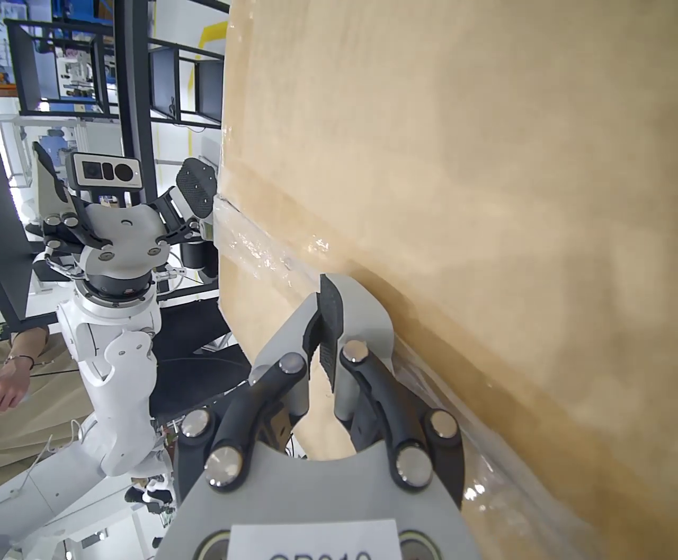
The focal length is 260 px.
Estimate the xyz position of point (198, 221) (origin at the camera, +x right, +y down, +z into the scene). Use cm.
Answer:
(-12.3, -5.0, 23.7)

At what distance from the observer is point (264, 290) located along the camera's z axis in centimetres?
18.6

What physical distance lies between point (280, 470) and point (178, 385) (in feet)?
2.574

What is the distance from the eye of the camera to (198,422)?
64mm

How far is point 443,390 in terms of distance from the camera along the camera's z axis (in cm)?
10.1

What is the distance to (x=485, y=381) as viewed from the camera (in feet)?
0.290

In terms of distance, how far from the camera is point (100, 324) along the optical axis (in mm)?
277

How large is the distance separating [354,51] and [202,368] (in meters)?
0.825

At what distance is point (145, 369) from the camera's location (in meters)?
0.338

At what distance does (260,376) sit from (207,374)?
2.565ft

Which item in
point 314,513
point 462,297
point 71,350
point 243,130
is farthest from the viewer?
point 71,350

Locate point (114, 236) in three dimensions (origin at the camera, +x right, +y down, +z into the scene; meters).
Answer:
(-0.182, -0.033, 0.210)

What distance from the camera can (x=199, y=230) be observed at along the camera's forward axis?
245 mm

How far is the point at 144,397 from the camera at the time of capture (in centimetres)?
36.2

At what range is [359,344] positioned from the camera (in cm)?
8.0

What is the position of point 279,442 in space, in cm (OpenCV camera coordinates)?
(-1.5, 4.8, 7.3)

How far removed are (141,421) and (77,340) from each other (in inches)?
7.48

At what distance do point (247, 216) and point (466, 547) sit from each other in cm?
18.8

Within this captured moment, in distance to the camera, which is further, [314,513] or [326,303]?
[326,303]

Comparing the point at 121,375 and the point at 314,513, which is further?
the point at 121,375

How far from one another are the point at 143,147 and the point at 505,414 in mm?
679

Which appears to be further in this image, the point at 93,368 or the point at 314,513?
the point at 93,368

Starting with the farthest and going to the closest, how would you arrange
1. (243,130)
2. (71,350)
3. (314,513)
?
(71,350), (243,130), (314,513)
